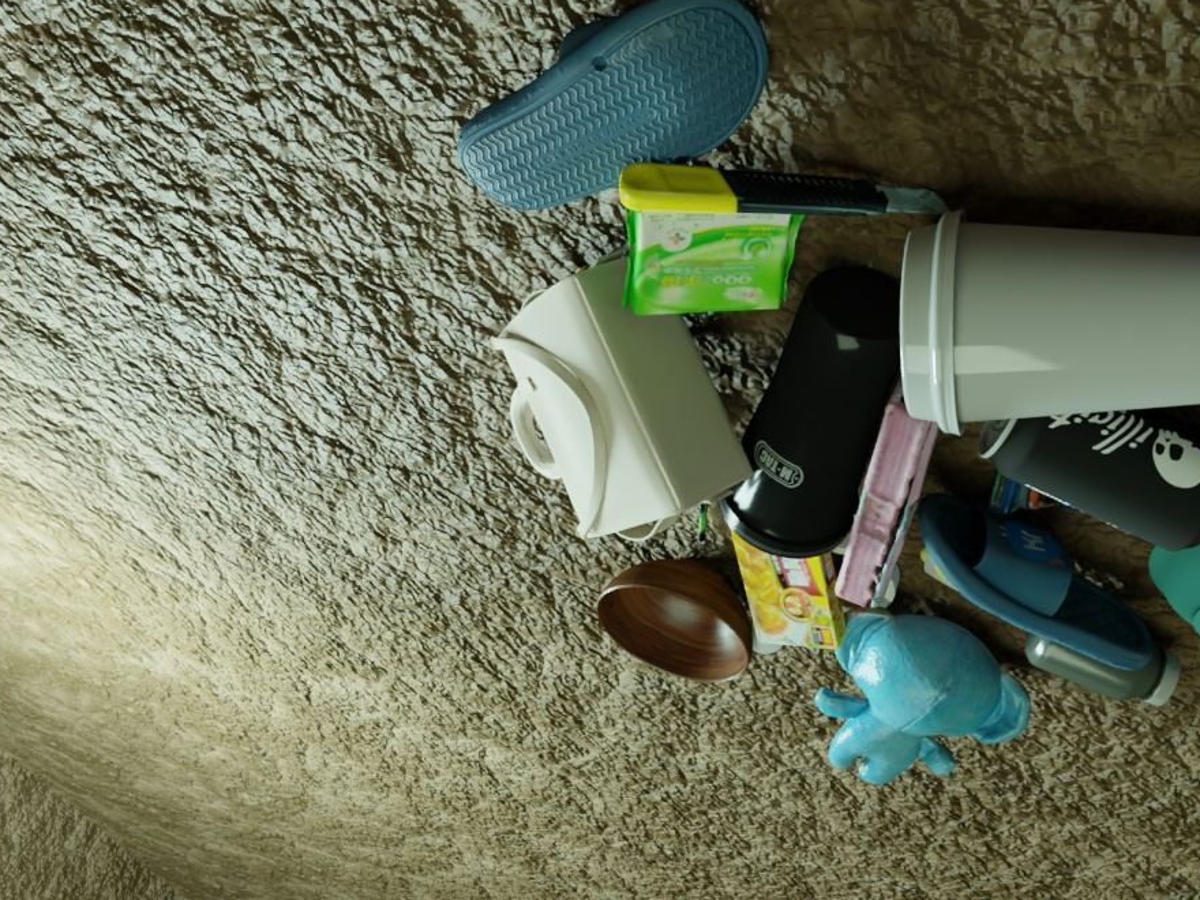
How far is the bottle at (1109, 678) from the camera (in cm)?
98.4
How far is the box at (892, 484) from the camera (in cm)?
88.4
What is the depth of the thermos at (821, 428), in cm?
86.8
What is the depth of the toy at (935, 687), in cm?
108.9
